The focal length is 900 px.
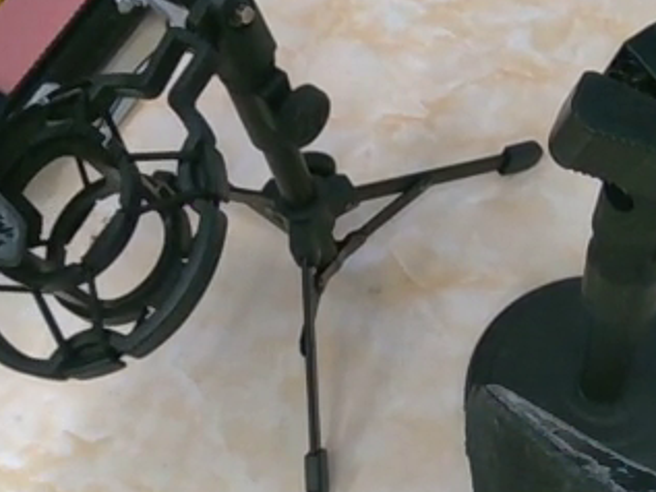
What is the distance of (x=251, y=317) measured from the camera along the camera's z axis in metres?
0.44

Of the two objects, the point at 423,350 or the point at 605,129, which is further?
the point at 423,350

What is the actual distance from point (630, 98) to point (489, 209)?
252 mm

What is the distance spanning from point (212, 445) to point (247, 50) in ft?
0.66

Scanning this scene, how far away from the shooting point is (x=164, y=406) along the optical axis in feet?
1.41

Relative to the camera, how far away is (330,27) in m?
0.52

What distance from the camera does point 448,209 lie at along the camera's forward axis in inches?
17.75

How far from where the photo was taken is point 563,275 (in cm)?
42.3

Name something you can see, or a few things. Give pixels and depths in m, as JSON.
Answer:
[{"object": "clip stand", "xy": [623, 306], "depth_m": 0.284}]

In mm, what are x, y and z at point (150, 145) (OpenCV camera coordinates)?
(-103, -57, 507)

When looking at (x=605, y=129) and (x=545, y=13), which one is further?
(x=545, y=13)

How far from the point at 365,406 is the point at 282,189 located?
11.3 cm

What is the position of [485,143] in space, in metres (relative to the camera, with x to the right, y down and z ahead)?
(0.078, -0.051, 0.465)

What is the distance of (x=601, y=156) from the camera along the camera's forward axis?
0.20 m

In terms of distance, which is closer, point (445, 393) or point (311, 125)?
point (311, 125)

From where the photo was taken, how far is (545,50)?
48.4 cm

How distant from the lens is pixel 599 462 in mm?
109

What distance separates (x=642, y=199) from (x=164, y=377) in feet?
0.89
